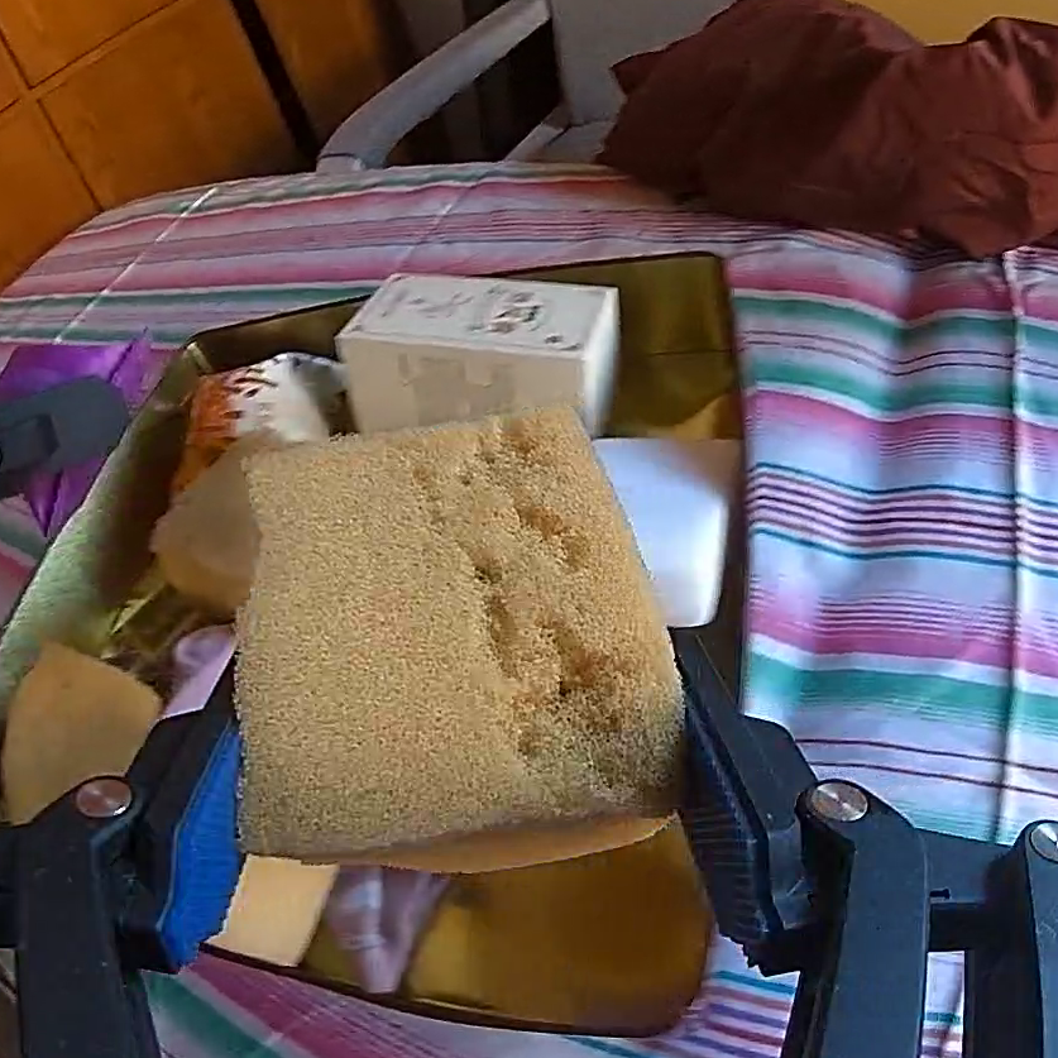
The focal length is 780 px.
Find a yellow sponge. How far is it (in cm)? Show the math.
Position in the image: (454, 642)
Edge pixels: (238, 646), (661, 623)
Apparent size = √((661 - 238)² + (646 - 623)²) = 424 px
Physical size ≈ 5.9 cm
Distance = focal length · physical size / apparent size = 780 · 5.9 / 424 = 10.9 cm
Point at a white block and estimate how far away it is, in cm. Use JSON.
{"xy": [440, 346], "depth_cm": 27.9}
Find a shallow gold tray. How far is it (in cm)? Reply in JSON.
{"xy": [601, 939], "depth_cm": 18.4}
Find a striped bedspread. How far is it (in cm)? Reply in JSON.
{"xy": [1043, 580], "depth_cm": 20.6}
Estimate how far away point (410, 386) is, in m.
0.294
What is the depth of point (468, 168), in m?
0.550
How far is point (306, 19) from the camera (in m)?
1.201
